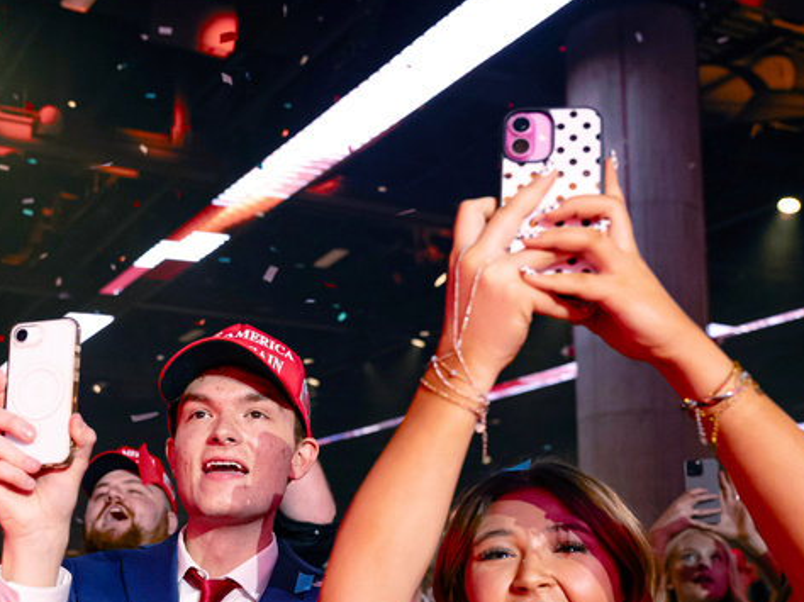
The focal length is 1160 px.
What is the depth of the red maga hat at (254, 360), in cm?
134.5
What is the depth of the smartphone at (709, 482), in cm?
265.0
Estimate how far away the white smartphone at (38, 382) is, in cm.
114.4
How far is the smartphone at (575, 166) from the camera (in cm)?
89.5
